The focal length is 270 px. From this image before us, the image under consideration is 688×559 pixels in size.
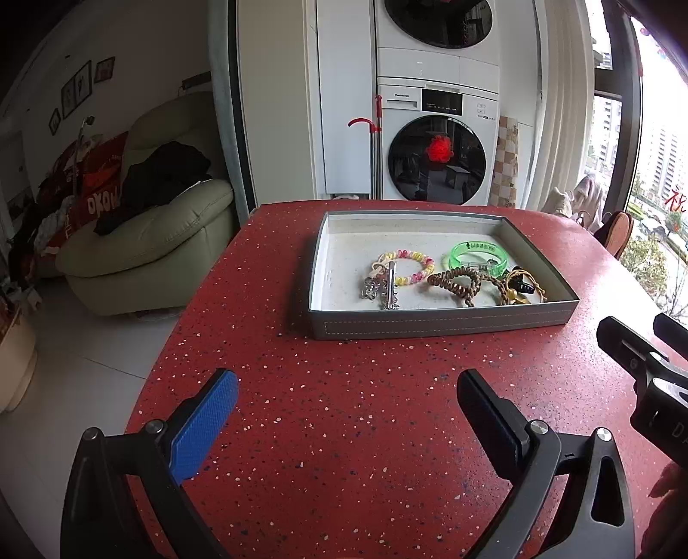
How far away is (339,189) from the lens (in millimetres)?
1286

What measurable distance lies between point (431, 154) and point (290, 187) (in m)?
0.680

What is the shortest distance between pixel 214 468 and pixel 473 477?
183mm

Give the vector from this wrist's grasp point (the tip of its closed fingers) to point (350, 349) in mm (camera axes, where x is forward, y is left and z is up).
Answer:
(99, -3, -14)

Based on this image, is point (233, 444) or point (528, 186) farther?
point (528, 186)

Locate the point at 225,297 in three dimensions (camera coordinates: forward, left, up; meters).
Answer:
(0.294, 0.145, -0.004)

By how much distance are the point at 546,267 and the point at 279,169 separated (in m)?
0.954

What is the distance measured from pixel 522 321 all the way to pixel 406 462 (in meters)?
0.176

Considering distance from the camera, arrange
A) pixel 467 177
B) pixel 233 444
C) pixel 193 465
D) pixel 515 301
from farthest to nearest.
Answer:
pixel 467 177 → pixel 515 301 → pixel 233 444 → pixel 193 465

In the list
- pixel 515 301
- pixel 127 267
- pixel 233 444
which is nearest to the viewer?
pixel 233 444

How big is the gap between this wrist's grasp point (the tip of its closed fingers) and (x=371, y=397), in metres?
0.078

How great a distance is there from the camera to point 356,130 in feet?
3.531

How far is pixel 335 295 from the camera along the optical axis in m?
0.283

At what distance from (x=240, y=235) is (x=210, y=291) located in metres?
0.150

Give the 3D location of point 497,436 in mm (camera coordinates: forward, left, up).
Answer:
(68, -50, -47)

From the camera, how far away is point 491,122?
93.6cm

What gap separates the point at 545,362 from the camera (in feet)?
0.648

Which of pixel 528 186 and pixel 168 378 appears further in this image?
pixel 528 186

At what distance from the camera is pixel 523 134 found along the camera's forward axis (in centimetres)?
105.1

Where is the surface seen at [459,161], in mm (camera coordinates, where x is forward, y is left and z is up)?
(1090, -547, 647)

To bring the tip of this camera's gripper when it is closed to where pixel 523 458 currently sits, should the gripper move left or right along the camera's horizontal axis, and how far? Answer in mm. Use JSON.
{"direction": "right", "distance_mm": 52}

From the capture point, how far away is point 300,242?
1.260ft

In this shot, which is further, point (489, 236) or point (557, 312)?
point (489, 236)

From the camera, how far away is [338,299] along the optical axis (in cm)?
27.6

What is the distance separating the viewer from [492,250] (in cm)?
31.0

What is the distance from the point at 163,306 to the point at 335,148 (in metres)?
1.061

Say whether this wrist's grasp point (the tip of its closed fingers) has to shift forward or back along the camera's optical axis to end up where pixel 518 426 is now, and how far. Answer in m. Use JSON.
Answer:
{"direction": "back", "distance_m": 0.066}
